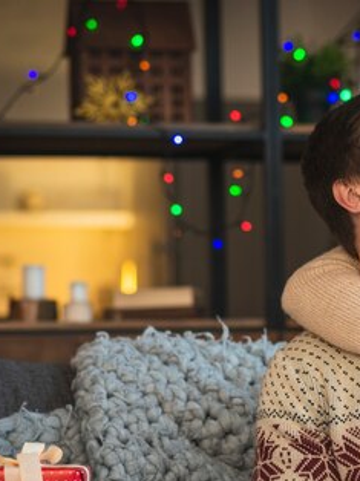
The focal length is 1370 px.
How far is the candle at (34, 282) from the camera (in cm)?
368.9
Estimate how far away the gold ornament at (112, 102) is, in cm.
361.1
